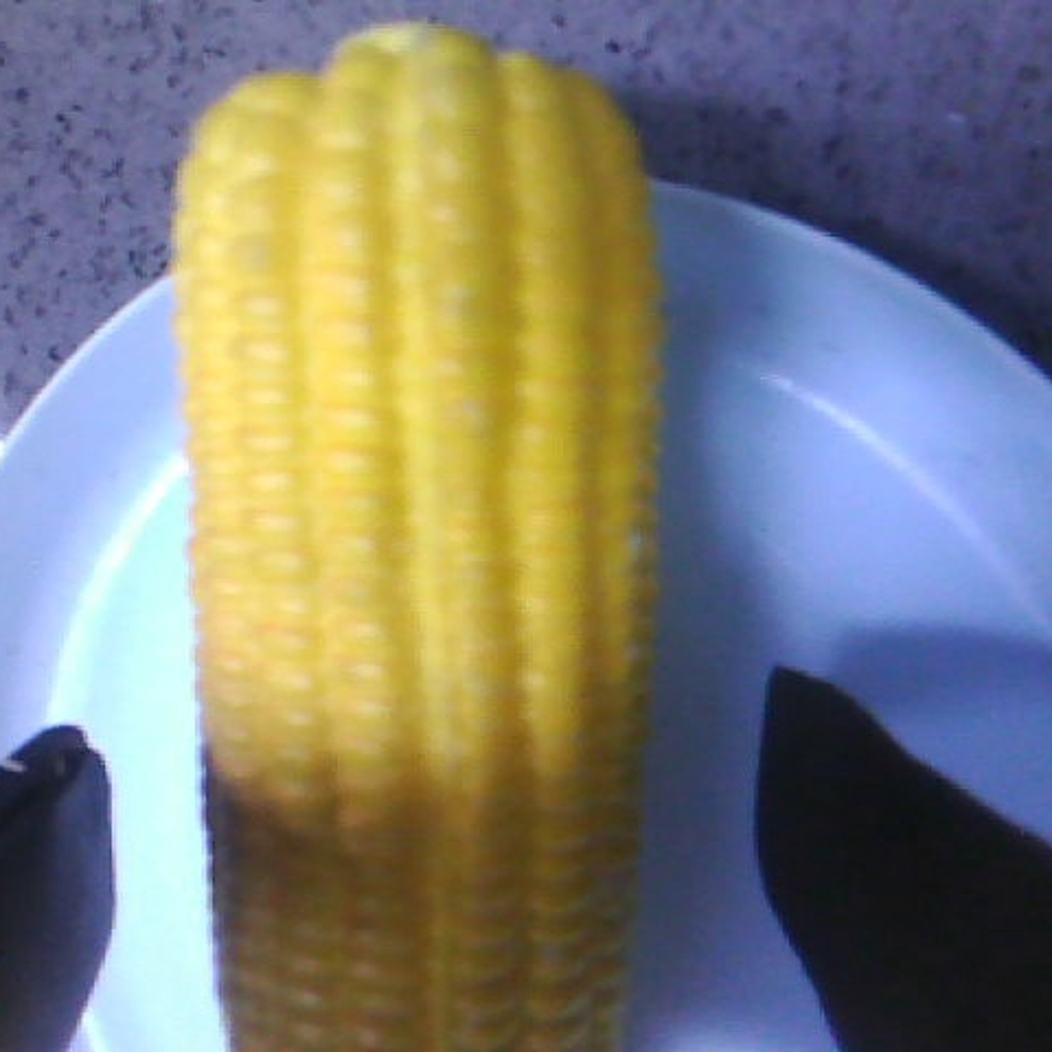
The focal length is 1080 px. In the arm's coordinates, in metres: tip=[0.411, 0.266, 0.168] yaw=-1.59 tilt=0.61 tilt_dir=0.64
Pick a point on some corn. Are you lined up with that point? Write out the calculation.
Corn: pixel (417, 395)
Spot straight below the gripper: (448, 796)
Offset right in the picture ~ 0.007 m, after correcting for the viewing angle (in raw pixels, the point is left of the landing spot)
Offset up in the picture ~ 0.039 m
Picture right, in the arm's axes = (cos(yaw), sin(yaw)) = (cos(-1.59), sin(-1.59)) = (-0.019, -1.000)
Picture up, in the arm's axes = (-sin(yaw), cos(yaw)) = (1.000, -0.019)
Move = offset right * picture right + offset up * picture up = 0.007 * (-0.019, -1.000) + 0.039 * (1.000, -0.019) = (0.039, -0.008) m
Goal = tip + move = (0.411, 0.266) + (0.039, -0.008) = (0.450, 0.258) m
Length of the move = sqrt(0.039**2 + (-0.008)**2) = 0.040 m
Lined up (within 0.02 m)? 0.040 >= 0.02, so no
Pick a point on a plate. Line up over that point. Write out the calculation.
Plate: pixel (822, 483)
Spot straight below the gripper: (448, 796)
Offset right in the picture ~ 0.037 m
Offset up in the picture ~ 0.035 m
Picture right, in the arm's axes = (cos(yaw), sin(yaw)) = (cos(-1.59), sin(-1.59)) = (-0.019, -1.000)
Picture up, in the arm's axes = (-sin(yaw), cos(yaw)) = (1.000, -0.019)
Move = offset right * picture right + offset up * picture up = 0.037 * (-0.019, -1.000) + 0.035 * (1.000, -0.019) = (0.034, -0.038) m
Goal = tip + move = (0.411, 0.266) + (0.034, -0.038) = (0.445, 0.228) m
Length of the move = sqrt(0.034**2 + (-0.038)**2) = 0.051 m
Lined up before moving (within 0.02 m)? 0.051 >= 0.02, so no
